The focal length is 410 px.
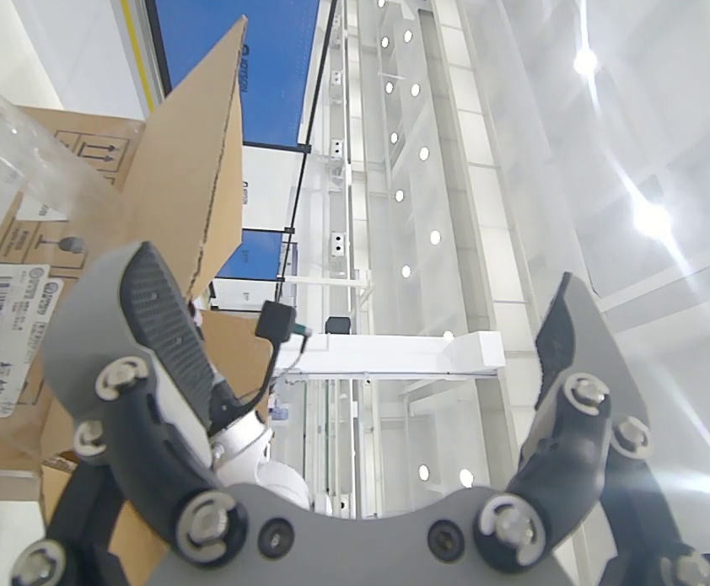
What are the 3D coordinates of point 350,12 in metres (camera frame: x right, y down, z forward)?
(-0.113, -6.112, 8.149)

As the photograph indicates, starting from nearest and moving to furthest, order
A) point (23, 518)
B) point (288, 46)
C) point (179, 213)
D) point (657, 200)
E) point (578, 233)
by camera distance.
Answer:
point (179, 213), point (23, 518), point (288, 46), point (657, 200), point (578, 233)

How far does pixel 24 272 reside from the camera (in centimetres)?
22.1

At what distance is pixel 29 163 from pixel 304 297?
22.987 feet

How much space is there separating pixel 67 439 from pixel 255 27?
2707mm

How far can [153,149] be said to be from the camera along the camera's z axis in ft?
0.855

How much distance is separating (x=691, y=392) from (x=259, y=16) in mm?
4845

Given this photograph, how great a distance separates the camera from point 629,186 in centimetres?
436.0

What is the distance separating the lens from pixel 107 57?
192.2cm

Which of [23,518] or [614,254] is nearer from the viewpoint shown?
[23,518]

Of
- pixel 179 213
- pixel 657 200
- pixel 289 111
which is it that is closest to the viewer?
pixel 179 213

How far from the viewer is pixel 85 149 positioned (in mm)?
268

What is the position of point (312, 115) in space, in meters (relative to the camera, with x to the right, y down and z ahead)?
(-0.321, -1.339, 2.933)

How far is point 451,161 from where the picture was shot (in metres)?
6.733

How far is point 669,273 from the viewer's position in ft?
13.193

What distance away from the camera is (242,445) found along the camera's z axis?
0.362 meters

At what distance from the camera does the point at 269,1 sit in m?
2.121

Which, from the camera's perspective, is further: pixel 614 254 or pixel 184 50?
pixel 614 254

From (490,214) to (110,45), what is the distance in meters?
5.260

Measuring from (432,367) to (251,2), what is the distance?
15.696ft

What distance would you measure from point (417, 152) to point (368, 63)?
8.553 feet

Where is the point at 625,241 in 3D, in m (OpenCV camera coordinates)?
(3.120, -0.587, 4.515)

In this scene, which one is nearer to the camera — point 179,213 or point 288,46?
point 179,213
